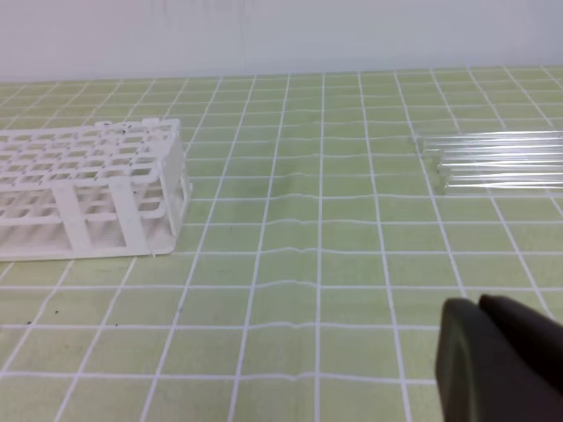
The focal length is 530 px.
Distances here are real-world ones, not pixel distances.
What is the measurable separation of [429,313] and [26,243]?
0.982ft

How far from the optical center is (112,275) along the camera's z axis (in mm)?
396

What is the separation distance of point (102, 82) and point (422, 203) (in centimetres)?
51.0

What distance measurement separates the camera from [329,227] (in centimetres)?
43.1

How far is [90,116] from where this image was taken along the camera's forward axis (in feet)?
2.163

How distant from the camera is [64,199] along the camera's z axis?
0.384m

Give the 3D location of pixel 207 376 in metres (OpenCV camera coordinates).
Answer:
(-0.038, 0.088, 0.312)

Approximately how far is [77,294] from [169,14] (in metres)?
0.490

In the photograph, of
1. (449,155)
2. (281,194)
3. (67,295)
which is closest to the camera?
(67,295)

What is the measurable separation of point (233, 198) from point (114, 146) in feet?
0.362

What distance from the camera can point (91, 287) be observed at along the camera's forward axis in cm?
38.5

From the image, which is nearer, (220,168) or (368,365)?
(368,365)

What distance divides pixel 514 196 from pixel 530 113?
7.40 inches

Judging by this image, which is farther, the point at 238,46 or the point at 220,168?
the point at 238,46

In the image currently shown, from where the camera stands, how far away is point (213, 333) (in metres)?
0.340

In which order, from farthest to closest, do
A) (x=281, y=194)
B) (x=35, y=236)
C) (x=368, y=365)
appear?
(x=281, y=194) → (x=35, y=236) → (x=368, y=365)

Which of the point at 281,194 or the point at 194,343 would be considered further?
the point at 281,194

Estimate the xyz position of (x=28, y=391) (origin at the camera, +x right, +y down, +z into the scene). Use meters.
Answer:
(-0.141, 0.096, 0.311)

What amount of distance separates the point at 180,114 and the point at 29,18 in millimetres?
290

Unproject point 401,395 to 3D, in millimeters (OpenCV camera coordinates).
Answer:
(70, 92, 293)

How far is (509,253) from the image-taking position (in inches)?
15.38

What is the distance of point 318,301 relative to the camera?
0.358 m

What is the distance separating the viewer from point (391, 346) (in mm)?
322
